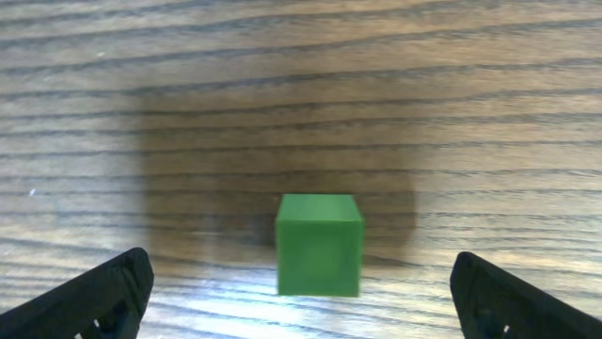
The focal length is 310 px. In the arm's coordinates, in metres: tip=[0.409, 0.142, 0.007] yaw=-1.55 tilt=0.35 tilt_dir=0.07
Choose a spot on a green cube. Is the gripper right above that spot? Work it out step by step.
Green cube: pixel (319, 243)
Spot straight below the gripper: (300, 267)
Offset right in the image ≈ 0.006 m
Offset up in the image ≈ 0.009 m
Image right, in the arm's axes = (cos(yaw), sin(yaw)) = (cos(-1.55), sin(-1.55)) = (0.021, -1.000)
Image up, in the arm's axes = (-sin(yaw), cos(yaw)) = (1.000, 0.021)
Move = offset right · image right + offset up · image up = 0.006 · (0.021, -1.000) + 0.009 · (1.000, 0.021) = (0.009, -0.006) m
New position = tip + move = (0.409, 0.142) + (0.009, -0.006) = (0.418, 0.136) m
Distance to move = √(0.009² + (-0.006)²) = 0.011 m
Lined up (within 0.02 m)? 0.011 < 0.02, so yes
